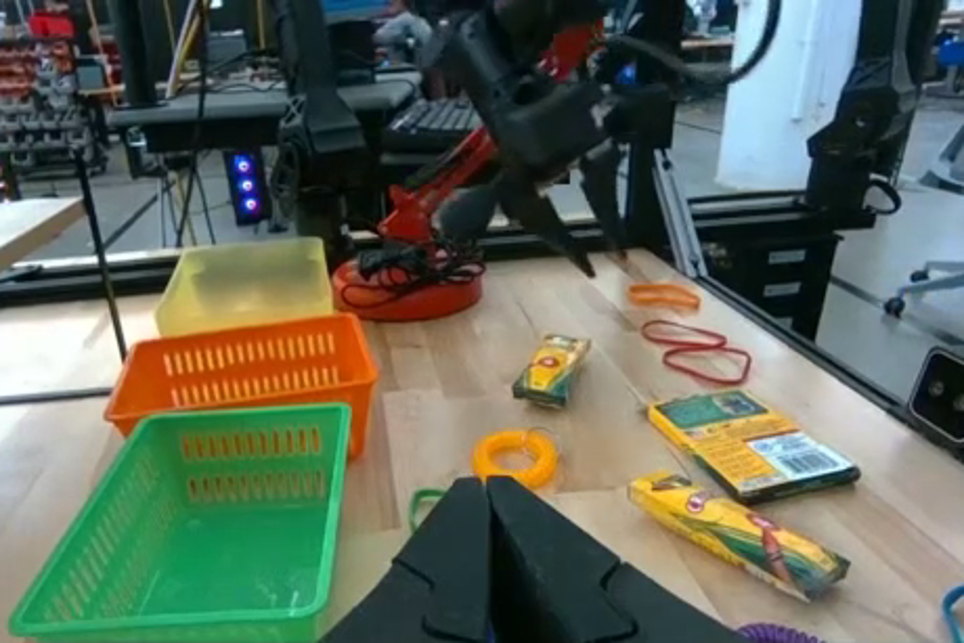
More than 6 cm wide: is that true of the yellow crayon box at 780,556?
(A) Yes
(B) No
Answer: (B) No
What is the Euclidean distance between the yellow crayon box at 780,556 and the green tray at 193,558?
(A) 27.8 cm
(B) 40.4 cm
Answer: (A) 27.8 cm
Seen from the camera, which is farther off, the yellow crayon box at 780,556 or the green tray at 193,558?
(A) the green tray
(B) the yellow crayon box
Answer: (A) the green tray
